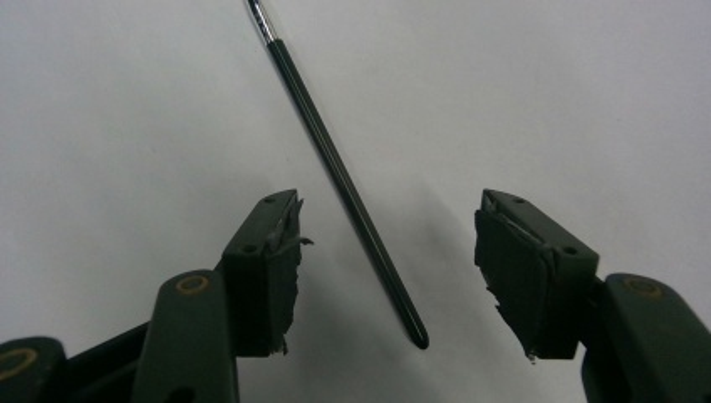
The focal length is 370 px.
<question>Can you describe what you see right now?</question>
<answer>I see a slim, dark stick with a shiny metallic section at its far end, lying diagonally on a plain pale surface. The two dark fingers of my gripper are open on either side of its near end, and their inner pads look ragged and worn. Nothing else is lying on the part of the surface I can see.</answer>
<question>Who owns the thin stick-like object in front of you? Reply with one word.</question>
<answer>Unknown</answer>
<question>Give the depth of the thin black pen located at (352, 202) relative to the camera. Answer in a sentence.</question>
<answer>The camera is separated from the thin black pen located at (352, 202) by 12.6 cm.</answer>
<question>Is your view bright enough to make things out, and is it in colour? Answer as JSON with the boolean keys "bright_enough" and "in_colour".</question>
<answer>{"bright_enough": true, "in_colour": true}</answer>
